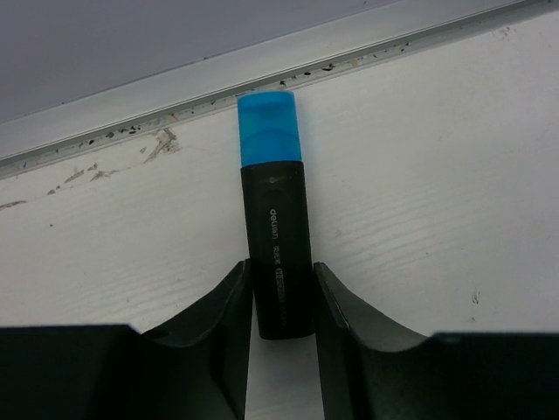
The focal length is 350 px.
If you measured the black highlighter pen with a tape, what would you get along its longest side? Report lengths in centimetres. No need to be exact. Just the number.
10
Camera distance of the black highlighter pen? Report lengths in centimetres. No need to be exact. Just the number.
14
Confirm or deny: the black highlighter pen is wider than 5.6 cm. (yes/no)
no
